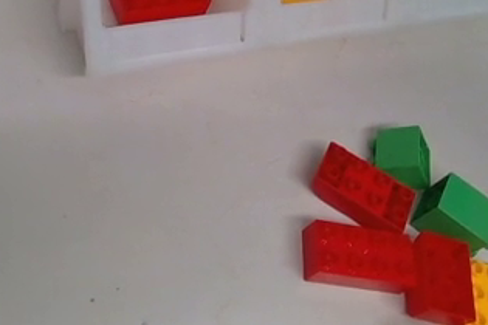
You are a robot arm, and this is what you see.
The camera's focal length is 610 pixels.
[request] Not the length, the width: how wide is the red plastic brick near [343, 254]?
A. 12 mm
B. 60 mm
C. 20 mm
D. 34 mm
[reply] D
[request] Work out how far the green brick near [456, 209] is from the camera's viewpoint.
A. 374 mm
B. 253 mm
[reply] A
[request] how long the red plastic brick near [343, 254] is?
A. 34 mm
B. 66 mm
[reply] B
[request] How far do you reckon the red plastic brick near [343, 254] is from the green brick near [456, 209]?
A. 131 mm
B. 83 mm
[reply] B
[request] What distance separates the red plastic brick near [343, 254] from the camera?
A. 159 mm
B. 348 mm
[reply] B
